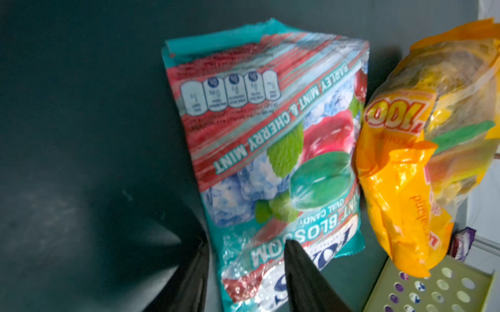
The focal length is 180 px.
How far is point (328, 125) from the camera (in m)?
0.091
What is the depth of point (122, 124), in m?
0.066
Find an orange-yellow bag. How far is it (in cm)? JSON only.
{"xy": [427, 142], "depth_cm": 10.0}
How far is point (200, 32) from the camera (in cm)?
7.4
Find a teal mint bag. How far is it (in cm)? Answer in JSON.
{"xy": [268, 83], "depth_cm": 7.3}
